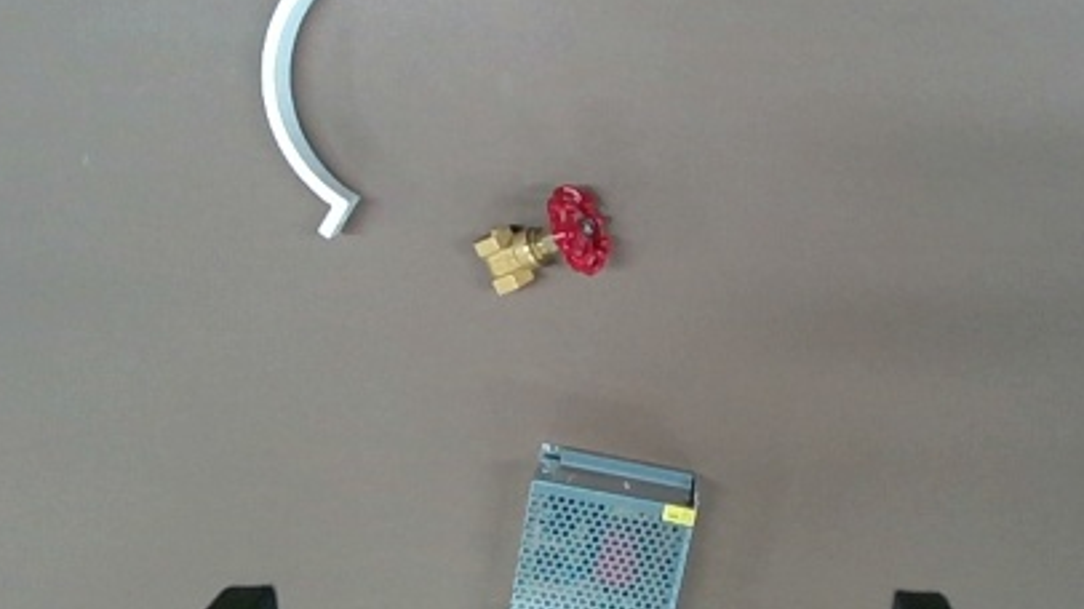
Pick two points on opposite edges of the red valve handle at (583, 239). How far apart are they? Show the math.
True size ~ 5.2 cm
Edges: (562, 185), (596, 272)
Apparent size = sqrt((596 - 562)**2 + (272 - 185)**2) = 93 px
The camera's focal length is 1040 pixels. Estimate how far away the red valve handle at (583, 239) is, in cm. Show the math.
Depth = focal length * true size / apparent size = 1040 * 5.2 / 93 = 58.2 cm
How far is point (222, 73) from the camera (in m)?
0.60
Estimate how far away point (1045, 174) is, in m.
0.59
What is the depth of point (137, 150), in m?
0.61
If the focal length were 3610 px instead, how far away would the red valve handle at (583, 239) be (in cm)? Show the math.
Depth = focal length * true size / apparent size = 3610 * 5.2 / 93 = 201.8 cm
